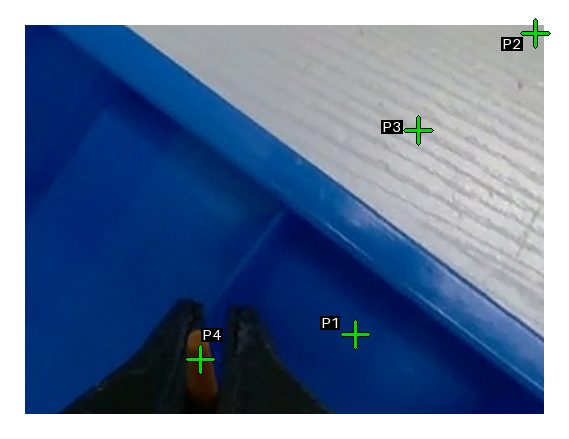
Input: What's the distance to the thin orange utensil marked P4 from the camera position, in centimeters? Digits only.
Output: 10.9
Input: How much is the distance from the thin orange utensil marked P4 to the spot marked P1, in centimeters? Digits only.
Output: 13.7
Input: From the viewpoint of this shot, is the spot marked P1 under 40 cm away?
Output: Yep.
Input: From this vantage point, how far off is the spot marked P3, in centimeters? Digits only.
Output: 24.4
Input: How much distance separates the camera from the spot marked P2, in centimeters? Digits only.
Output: 24.0
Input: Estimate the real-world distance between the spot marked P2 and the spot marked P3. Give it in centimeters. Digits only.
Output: 4.9
